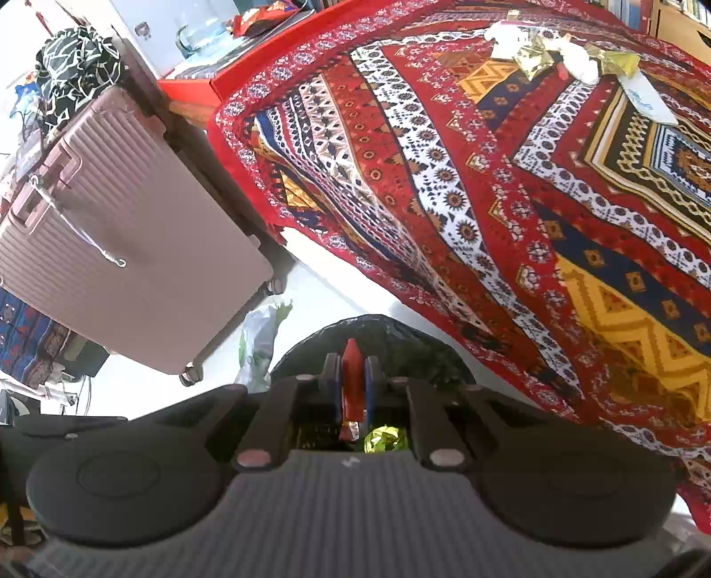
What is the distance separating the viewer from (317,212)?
0.413 meters

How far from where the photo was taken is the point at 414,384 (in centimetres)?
9.3

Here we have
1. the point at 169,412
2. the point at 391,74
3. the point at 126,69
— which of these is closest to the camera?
the point at 169,412

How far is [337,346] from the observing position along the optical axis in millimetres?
498

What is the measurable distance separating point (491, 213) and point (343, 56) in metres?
0.309

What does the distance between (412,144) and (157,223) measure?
621 millimetres

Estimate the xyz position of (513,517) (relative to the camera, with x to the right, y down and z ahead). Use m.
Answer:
(0.025, 0.037, 0.038)

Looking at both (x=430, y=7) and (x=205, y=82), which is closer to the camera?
(x=205, y=82)

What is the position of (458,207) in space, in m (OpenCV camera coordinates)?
(0.071, -0.052, 0.210)

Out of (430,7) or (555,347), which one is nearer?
(555,347)

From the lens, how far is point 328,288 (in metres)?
1.004

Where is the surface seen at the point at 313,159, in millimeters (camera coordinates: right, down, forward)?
(-35, -112, 281)

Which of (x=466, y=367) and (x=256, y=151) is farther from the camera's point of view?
(x=466, y=367)

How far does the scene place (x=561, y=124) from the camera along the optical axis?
0.706ft

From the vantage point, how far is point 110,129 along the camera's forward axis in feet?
1.460

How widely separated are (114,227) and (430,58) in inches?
25.76

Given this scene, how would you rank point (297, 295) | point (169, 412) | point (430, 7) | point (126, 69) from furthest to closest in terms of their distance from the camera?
1. point (297, 295)
2. point (126, 69)
3. point (430, 7)
4. point (169, 412)

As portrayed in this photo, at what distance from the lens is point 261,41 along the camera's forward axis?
38.3cm

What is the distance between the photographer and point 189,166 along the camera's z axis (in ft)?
2.122

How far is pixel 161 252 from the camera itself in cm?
68.2

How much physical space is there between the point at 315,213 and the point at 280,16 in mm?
338

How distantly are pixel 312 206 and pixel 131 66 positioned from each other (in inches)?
21.07

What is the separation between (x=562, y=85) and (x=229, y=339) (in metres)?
1.058
